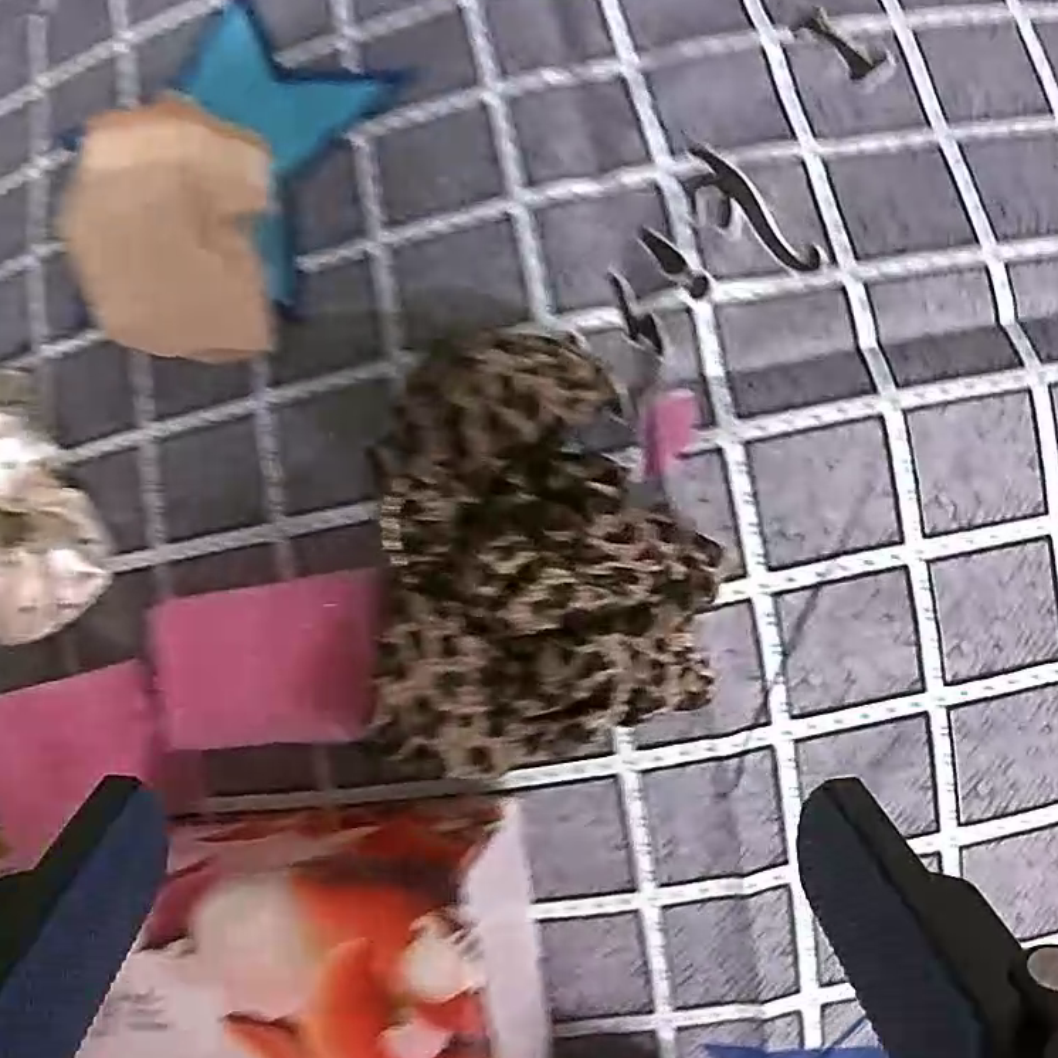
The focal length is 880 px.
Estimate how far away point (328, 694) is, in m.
0.221
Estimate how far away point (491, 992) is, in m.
0.172
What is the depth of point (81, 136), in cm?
27.2
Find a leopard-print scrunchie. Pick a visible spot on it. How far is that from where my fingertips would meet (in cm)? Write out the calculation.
Where the fingertips would meet: pixel (487, 784), depth ~ 12.9 cm
Leopard-print scrunchie: pixel (545, 603), depth ~ 19.0 cm
Ahead = object depth - fingertip depth = 19.0 - 12.9 = 6.1 cm
Right of the fingertips ~ 1.3 cm
Down from the fingertips ~ -2.3 cm
Straight-line distance = sqrt(ahead**2 + right**2 + down**2) = sqrt(6.1**2 + 1.3**2 + (-2.3)**2) = 6.6 cm
